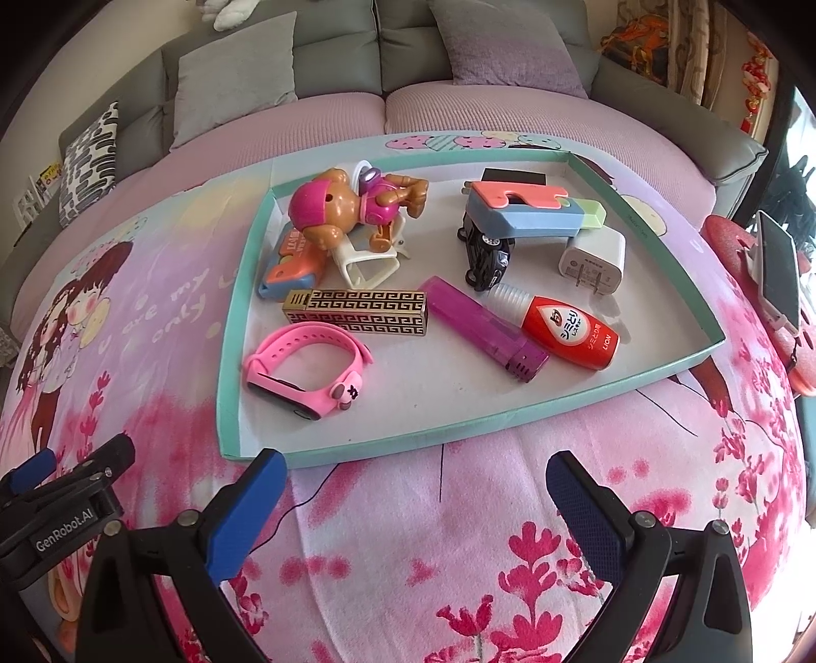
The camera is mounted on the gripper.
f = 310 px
<question>Not the length, the width: how wide is the purple lighter located at (x=503, y=341)?</question>
<answer>0.8 inches.</answer>
<question>Compute the depth of the small toy car located at (x=296, y=265) in camera coordinates.
A. 7.0 inches
B. 3.3 inches</question>
<answer>A.</answer>
<question>What's the depth to the purple lighter located at (x=503, y=341)?
A. 3.3 inches
B. 6.1 inches</question>
<answer>B.</answer>
